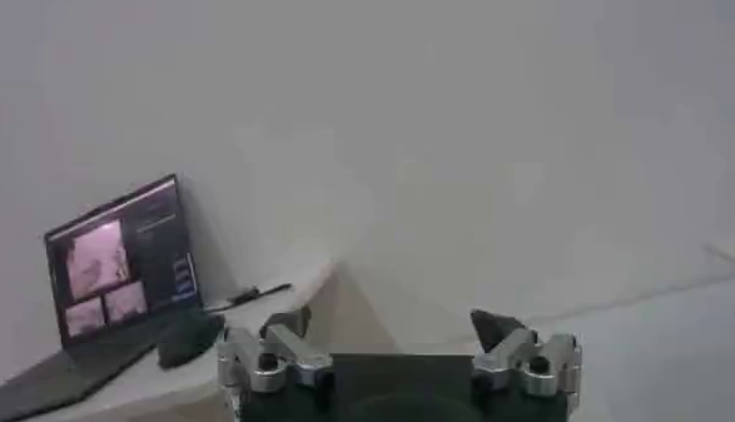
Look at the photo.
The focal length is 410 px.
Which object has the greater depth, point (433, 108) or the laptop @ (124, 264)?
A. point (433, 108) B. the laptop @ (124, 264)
B. the laptop @ (124, 264)
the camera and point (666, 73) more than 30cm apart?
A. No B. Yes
B. Yes
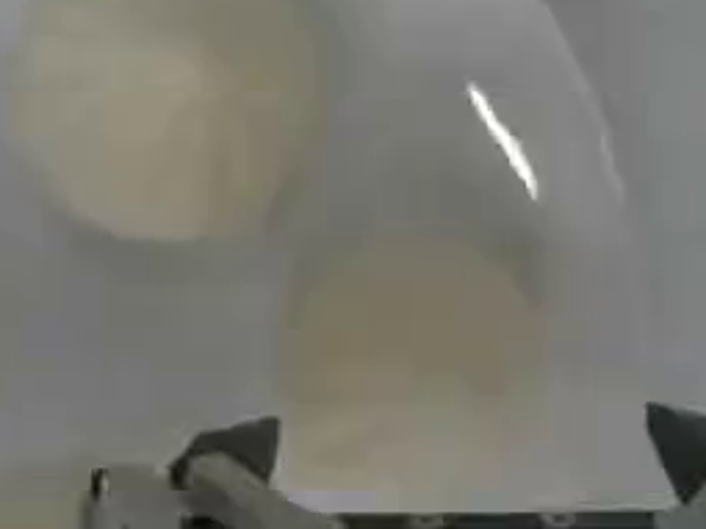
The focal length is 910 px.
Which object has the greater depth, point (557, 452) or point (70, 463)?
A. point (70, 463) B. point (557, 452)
B. point (557, 452)
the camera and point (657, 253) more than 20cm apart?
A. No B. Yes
B. Yes
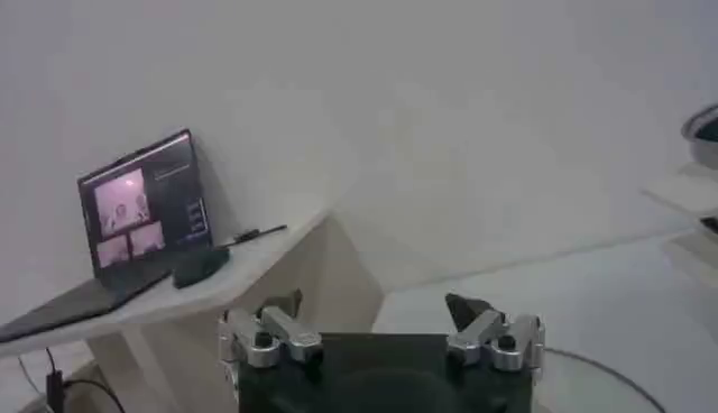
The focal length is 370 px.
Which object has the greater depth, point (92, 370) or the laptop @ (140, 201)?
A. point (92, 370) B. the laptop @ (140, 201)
A. point (92, 370)
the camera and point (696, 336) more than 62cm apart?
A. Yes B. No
B. No
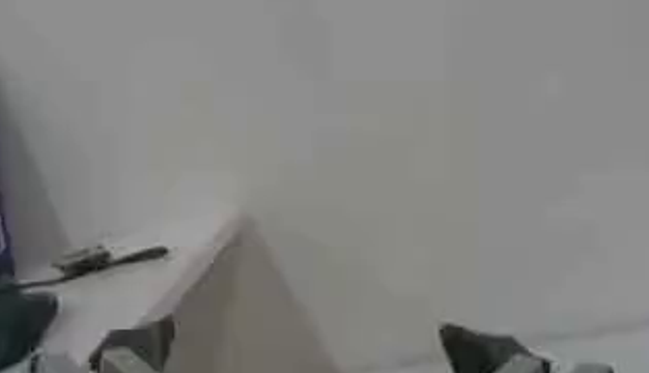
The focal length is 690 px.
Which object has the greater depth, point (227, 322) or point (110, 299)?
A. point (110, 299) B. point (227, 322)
B. point (227, 322)
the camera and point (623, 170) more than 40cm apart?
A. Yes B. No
A. Yes
